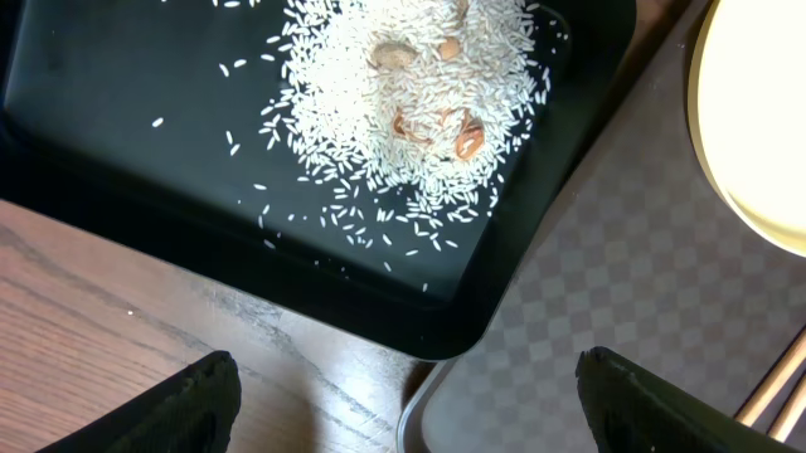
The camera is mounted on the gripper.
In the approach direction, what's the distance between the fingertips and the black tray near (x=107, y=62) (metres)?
About 0.140 meters.

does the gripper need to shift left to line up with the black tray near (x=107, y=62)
Yes.

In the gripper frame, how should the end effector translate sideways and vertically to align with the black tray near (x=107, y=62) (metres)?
Left: 0.144 meters, then up: 0.058 meters.

